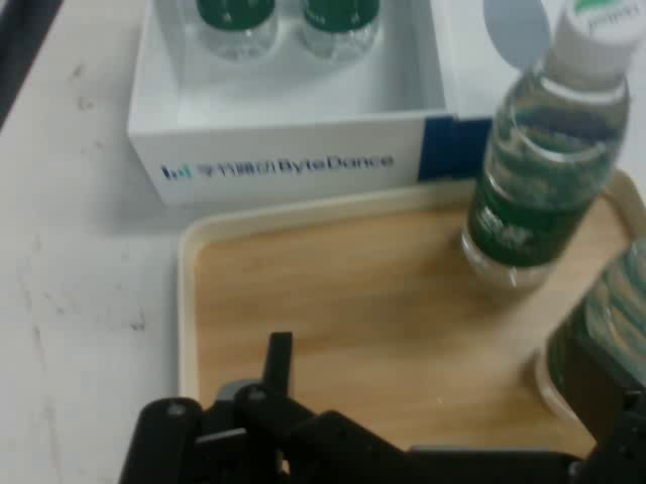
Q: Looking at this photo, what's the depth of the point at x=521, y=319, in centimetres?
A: 36.8 centimetres
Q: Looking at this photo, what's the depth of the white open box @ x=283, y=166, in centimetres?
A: 39.2 centimetres
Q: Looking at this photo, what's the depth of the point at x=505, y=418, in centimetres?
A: 34.0 centimetres
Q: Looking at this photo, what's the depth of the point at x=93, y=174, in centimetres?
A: 44.8 centimetres
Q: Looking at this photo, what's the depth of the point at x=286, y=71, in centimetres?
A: 48.2 centimetres
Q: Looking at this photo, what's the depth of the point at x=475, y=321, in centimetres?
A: 36.9 centimetres
